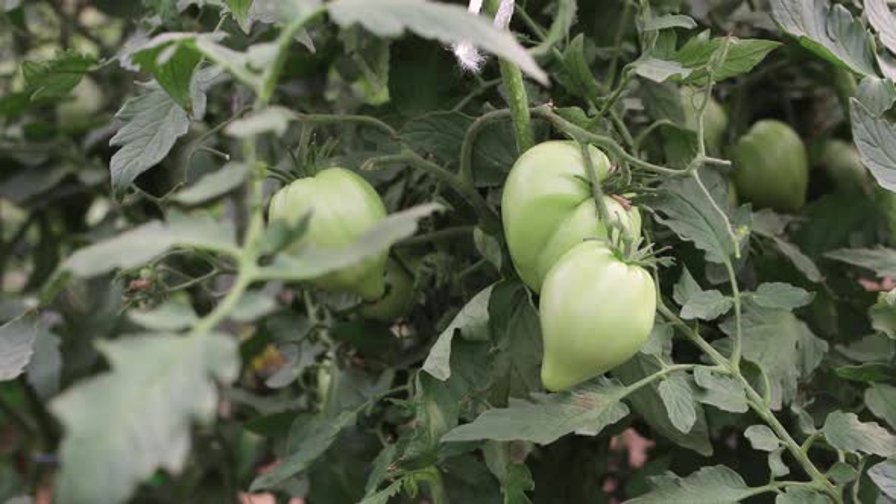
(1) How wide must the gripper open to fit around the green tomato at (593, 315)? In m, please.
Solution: 0.063m
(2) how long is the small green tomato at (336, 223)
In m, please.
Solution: 0.081m
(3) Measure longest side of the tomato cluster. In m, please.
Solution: 0.130m
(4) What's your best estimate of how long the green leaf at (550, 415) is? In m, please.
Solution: 0.109m
